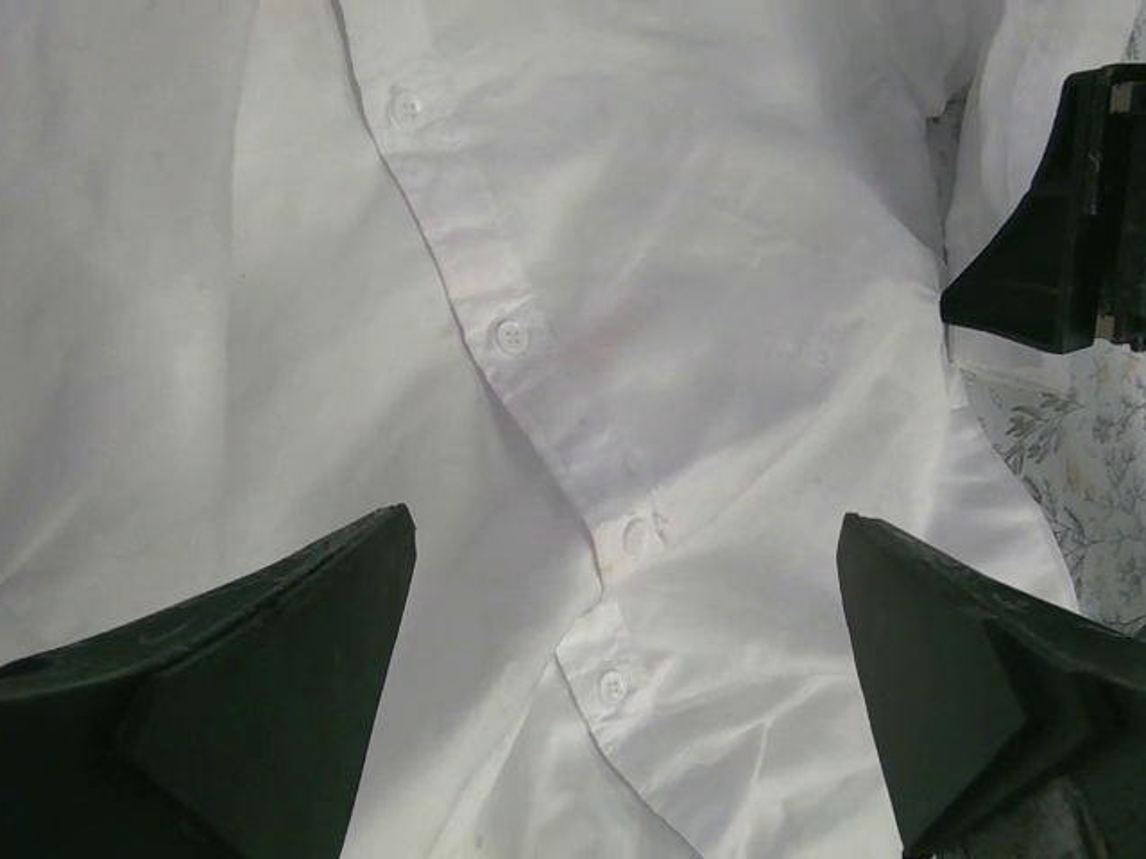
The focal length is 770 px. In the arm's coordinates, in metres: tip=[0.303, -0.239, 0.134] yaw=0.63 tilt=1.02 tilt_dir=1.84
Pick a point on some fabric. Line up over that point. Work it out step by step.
Fabric: pixel (482, 260)
Going straight down, the gripper lands at: (443, 510)
Offset right in the image: about 0.012 m
Offset up in the image: about 0.084 m
Image right, in the arm's axes = (cos(yaw), sin(yaw)) = (cos(0.63), sin(0.63)) = (0.808, 0.589)
Image up, in the arm's axes = (-sin(yaw), cos(yaw)) = (-0.589, 0.808)
Move = offset right * image right + offset up * image up = 0.012 * (0.808, 0.589) + 0.084 * (-0.589, 0.808) = (-0.040, 0.075) m
Goal = tip + move = (0.303, -0.239) + (-0.040, 0.075) = (0.263, -0.164) m
Length of the move = sqrt((-0.040)^2 + 0.075^2) = 0.085 m
Lined up before the move (within 0.02 m)? 0.085 >= 0.02, so no
